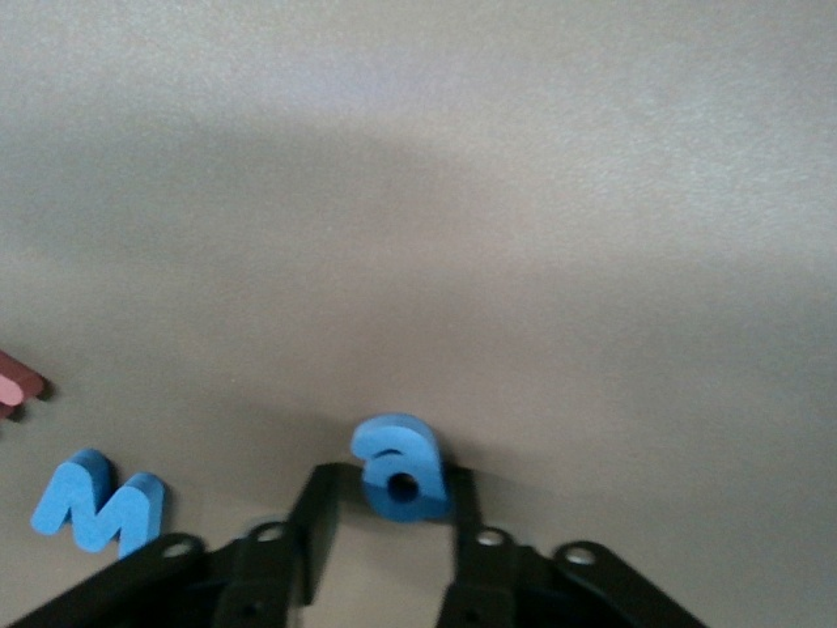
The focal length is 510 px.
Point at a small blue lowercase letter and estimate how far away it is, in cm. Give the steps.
Position in the image: (399, 469)
Endpoints: (387, 415), (413, 520)
Size in the image = sqrt((413 - 387)**2 + (520 - 415)**2) = 108 px
Actual size ~ 3.3 cm
Distance from the camera = focal length * actual size / size in the image = 510 * 3.3 / 108 = 15.6 cm
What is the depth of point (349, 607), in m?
0.170
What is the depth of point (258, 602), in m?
0.087
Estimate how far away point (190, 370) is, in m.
0.150
